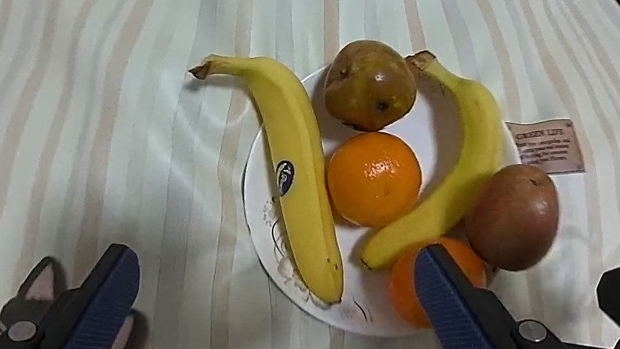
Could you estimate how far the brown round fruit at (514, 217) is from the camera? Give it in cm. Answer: ~19.0 centimeters
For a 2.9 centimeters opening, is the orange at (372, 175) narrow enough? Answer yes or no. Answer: No
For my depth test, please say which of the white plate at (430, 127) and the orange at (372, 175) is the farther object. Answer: The white plate
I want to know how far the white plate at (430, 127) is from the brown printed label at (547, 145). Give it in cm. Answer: ~10.2 centimeters
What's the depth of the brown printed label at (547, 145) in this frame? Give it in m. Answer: ~0.261 meters
